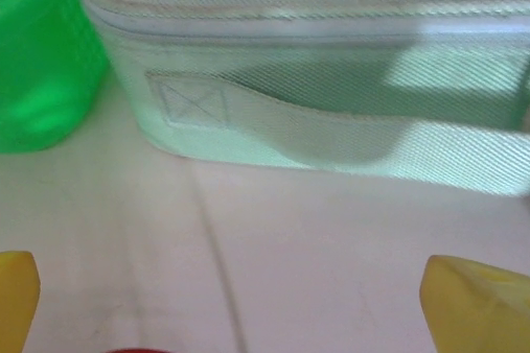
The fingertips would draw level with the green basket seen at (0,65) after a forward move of 80mm.
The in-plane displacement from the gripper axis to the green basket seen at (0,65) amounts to 88mm to the left and 24mm up.
